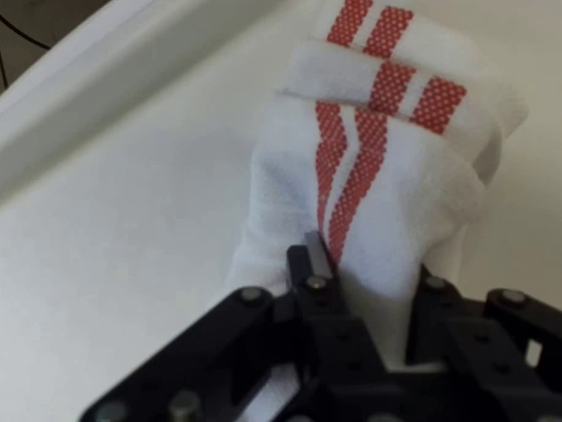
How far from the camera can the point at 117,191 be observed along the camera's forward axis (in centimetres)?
20.1

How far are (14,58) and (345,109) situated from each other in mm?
1336

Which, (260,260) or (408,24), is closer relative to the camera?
(408,24)

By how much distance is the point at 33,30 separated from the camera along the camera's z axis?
46.84 inches

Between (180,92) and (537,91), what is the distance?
148 mm

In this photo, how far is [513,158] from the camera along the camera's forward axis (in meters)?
0.181

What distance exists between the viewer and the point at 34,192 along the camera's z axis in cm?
20.6

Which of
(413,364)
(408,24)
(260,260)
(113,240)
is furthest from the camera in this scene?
(113,240)

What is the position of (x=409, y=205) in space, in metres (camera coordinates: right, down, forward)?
(0.038, -0.002, 0.134)

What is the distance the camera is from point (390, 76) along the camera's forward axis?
0.147m

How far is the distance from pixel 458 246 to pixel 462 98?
0.060 metres

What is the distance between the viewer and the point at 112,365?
197 mm

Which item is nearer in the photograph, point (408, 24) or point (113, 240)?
point (408, 24)

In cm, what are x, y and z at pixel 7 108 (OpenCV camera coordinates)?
(-13.0, -4.9, 20.9)

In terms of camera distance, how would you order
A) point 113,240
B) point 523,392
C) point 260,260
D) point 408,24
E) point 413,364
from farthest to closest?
point 113,240 → point 260,260 → point 408,24 → point 413,364 → point 523,392

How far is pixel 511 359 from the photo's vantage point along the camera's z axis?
9.3cm

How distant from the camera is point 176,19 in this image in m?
0.197

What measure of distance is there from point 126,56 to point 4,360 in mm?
152

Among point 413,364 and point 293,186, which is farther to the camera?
point 293,186

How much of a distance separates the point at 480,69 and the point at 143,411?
13.9 cm

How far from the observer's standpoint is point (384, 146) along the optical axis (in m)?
0.139

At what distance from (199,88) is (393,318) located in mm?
129

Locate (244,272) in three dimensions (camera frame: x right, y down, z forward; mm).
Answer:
(-15, 25, 178)
